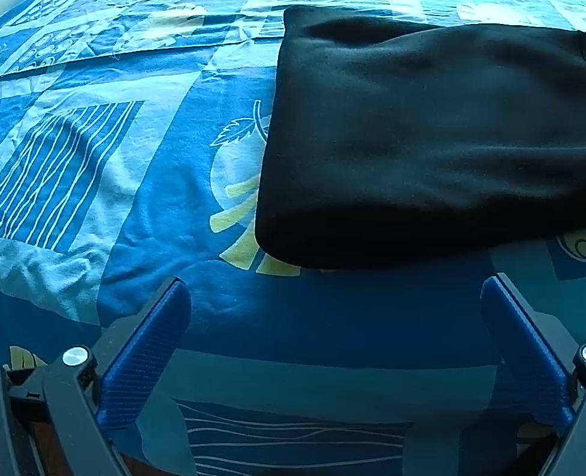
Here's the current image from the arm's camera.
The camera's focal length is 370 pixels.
Input: Quick one: the point at x=139, y=235 or the point at x=306, y=193, which is farther out from the camera? Answer in a sentence.
Output: Seen from the camera, of the point at x=306, y=193 and the point at x=139, y=235 the further one is the point at x=139, y=235.
Input: Range to the point at x=518, y=205? A rough figure will do. Answer in a sentence.
Output: The depth of the point at x=518, y=205 is 15 centimeters.
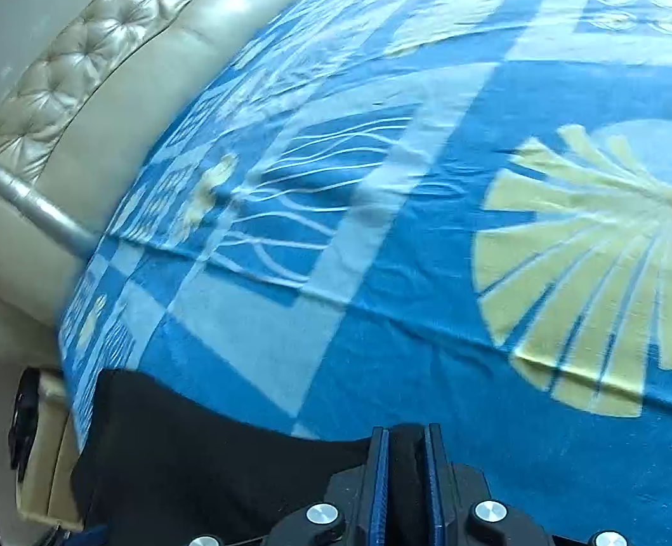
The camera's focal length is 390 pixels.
Input: Quick one: the point at x=151, y=370 or the point at x=613, y=303, which is farther out from the camera? Answer in a sentence.
Output: Seen from the camera, of the point at x=613, y=303 and the point at x=151, y=370 the further one is the point at x=151, y=370.
Input: Range to the point at x=615, y=192? A rough figure will do. Answer in a sentence.
Output: The depth of the point at x=615, y=192 is 13 centimeters.
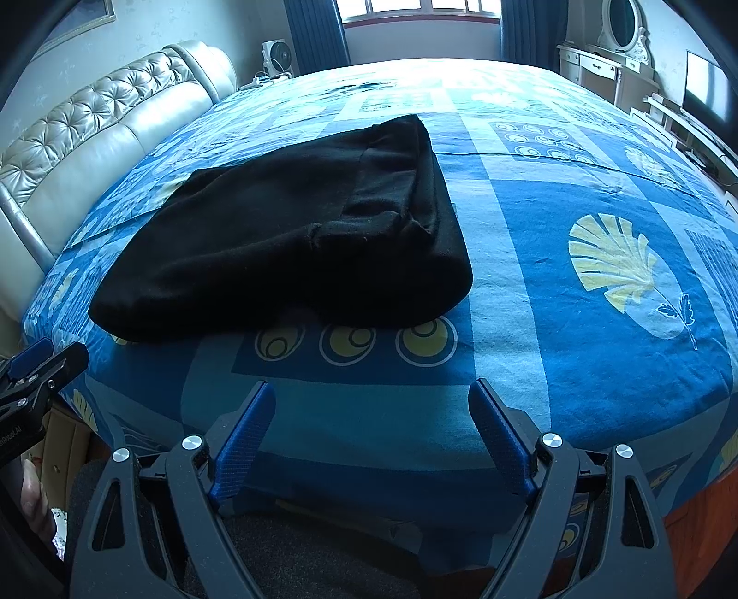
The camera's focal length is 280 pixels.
Input: Quick one: the point at x=218, y=237 or the point at x=502, y=334, which is farther out from the camera? Answer in a sentence.
Output: Seen from the camera, of the point at x=502, y=334 and the point at x=218, y=237 the further one is the point at x=218, y=237.
Input: Range to the point at x=342, y=357? A rough figure will do. Answer in a sentence.
Output: The depth of the point at x=342, y=357 is 16 centimeters.
